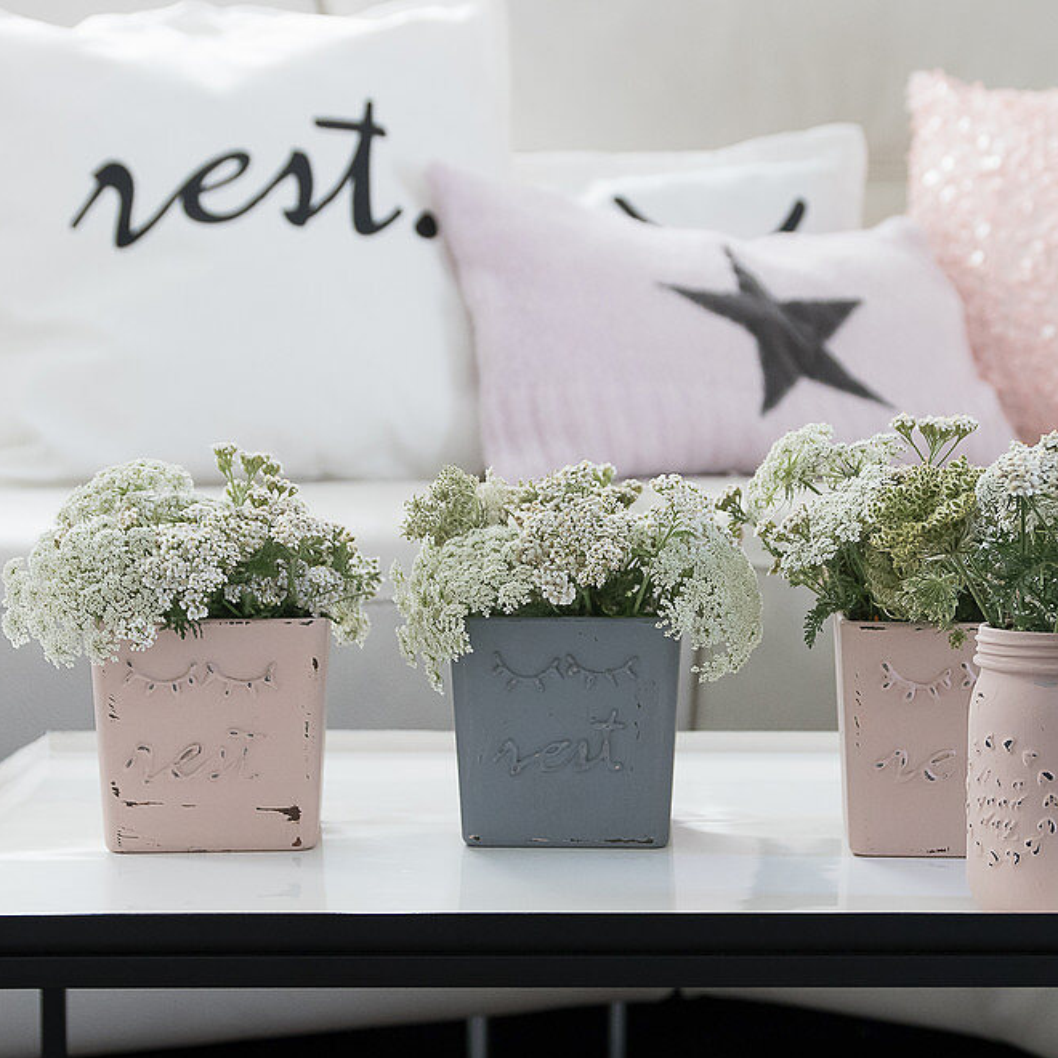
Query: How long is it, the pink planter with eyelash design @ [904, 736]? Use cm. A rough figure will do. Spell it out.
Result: Fifteen centimetres
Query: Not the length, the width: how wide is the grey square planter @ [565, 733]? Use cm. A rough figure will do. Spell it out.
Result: Fourteen centimetres
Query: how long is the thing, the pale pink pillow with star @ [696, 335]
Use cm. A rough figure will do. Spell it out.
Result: Fifty-one centimetres
